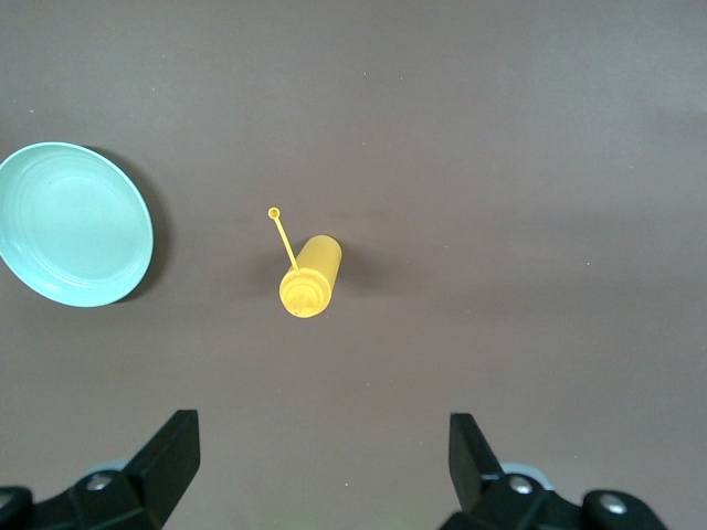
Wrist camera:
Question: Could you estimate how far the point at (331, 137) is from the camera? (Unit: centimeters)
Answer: 48.2

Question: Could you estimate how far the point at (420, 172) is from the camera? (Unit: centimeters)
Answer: 48.9

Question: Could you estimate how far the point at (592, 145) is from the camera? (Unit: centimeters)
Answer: 47.2

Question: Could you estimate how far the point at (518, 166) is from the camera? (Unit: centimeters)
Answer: 48.2

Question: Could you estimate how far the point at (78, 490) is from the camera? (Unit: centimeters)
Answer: 10.1

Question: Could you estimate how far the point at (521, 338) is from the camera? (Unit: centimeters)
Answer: 54.1

